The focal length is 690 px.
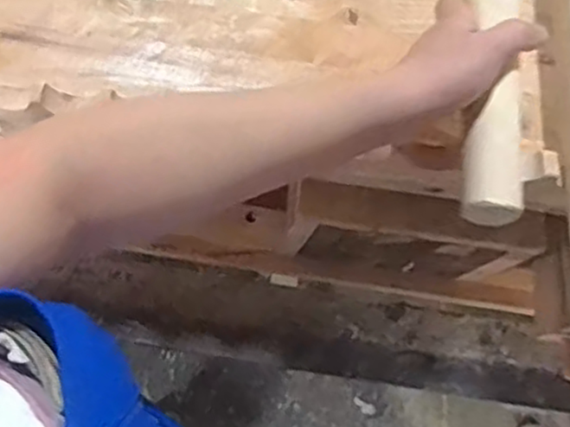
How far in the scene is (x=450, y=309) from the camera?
0.706 meters

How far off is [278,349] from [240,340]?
0.036 metres

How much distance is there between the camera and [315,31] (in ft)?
1.814

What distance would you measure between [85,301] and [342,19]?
0.363m

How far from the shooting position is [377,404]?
1.428 m

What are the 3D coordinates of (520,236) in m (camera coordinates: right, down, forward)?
(0.177, 0.014, 0.582)

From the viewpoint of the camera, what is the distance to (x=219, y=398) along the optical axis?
4.610 ft

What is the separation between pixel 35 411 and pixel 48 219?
0.361ft

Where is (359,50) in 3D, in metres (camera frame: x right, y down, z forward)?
(0.058, -0.132, 0.558)

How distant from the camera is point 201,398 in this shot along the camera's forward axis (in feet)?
4.609

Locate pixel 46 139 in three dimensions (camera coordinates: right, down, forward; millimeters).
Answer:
(-126, -38, 348)

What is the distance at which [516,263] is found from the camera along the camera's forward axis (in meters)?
0.617

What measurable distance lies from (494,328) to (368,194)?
0.228m

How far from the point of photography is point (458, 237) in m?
0.572

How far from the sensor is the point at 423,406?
1.425 m

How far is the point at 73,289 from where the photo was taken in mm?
666
